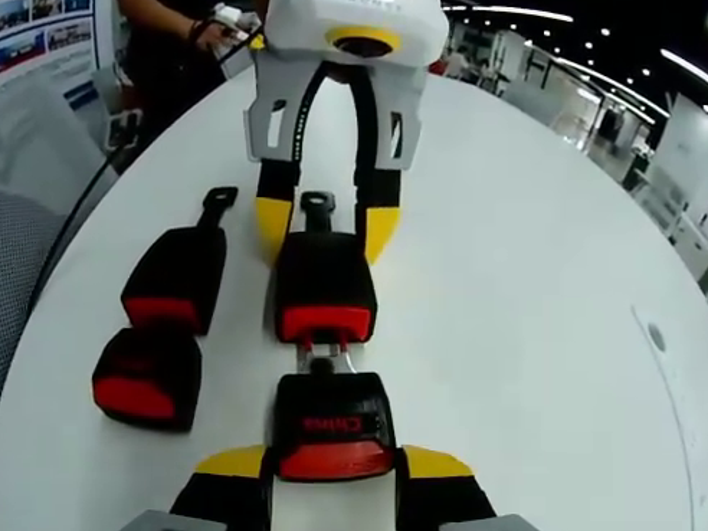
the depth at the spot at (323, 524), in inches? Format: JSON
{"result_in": 3.8}

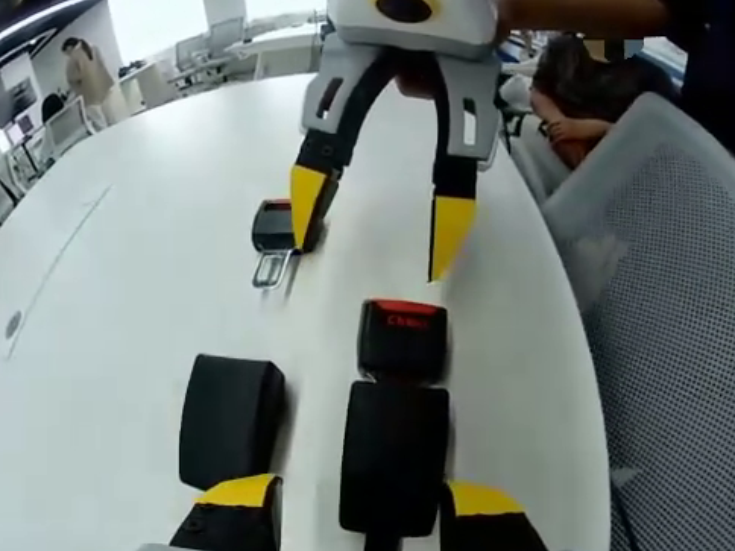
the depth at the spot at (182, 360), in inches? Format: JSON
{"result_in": 7.4}

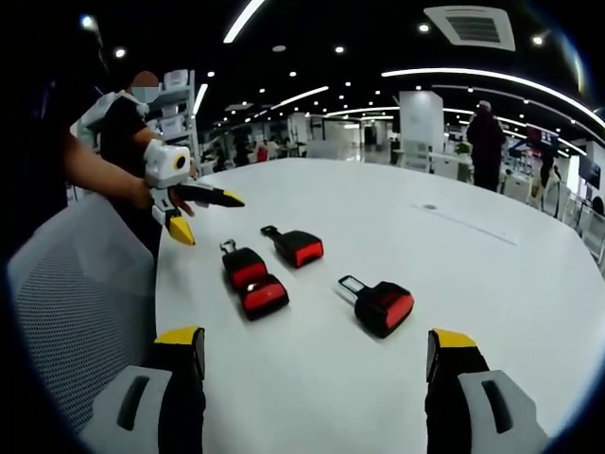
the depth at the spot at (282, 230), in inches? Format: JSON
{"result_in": 15.6}

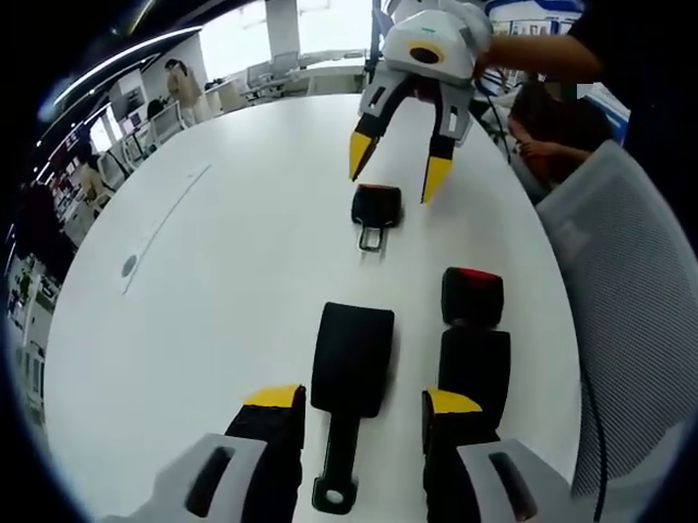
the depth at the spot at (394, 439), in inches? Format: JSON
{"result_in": 5.3}

